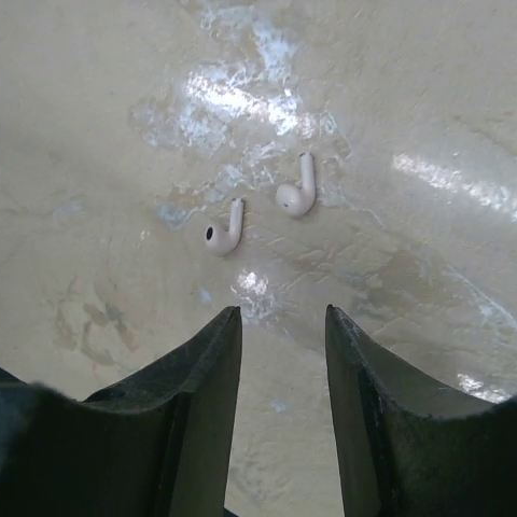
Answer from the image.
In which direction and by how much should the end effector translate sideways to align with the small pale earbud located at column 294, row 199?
Right 0.6 cm
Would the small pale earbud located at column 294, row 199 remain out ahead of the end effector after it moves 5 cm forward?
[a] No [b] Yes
[b]
